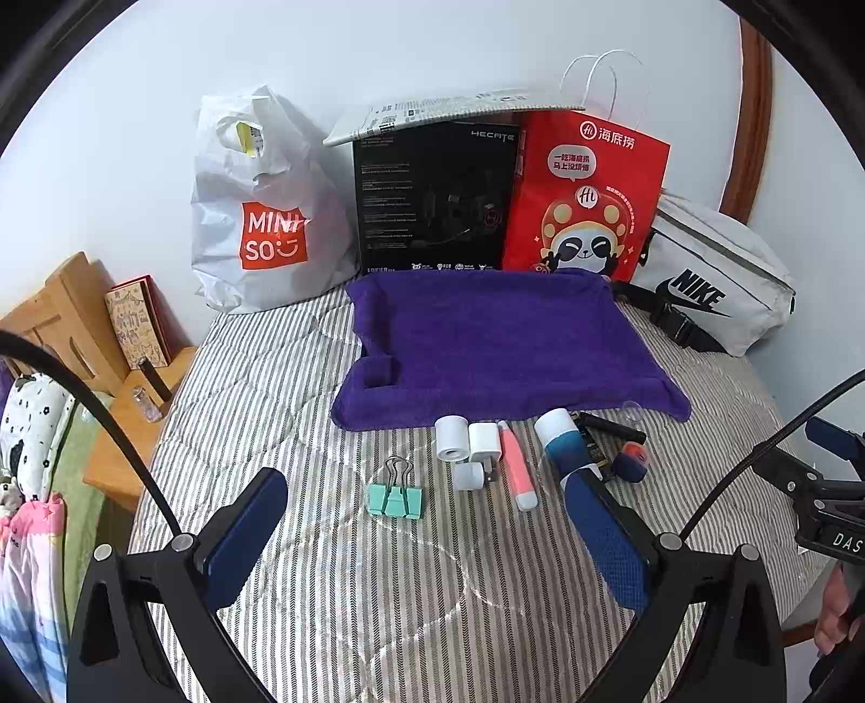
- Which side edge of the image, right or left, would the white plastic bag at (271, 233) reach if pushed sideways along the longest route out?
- Right.
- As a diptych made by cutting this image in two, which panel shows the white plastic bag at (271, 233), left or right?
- Left.
